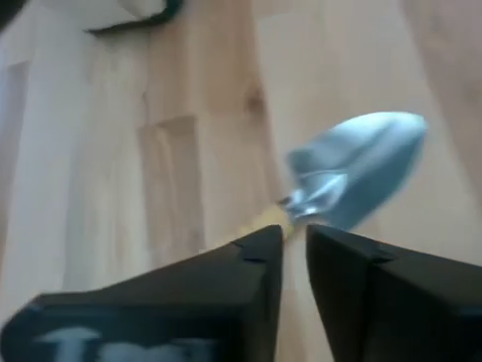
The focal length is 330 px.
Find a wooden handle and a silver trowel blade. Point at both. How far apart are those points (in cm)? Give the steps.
Wooden handle: pixel (273, 216), depth: about 16.6 cm
Silver trowel blade: pixel (350, 167), depth: about 16.4 cm
Offset across the image: about 4.6 cm
Depth offset = 16.6 - 16.4 = 0.2 cm
Distance = sqrt(offset across the image^2 + depth offset^2) = sqrt(4.6^2 + 0.2^2) = 4.6 cm
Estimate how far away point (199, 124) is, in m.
0.195
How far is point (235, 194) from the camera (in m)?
0.175
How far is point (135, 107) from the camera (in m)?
0.210
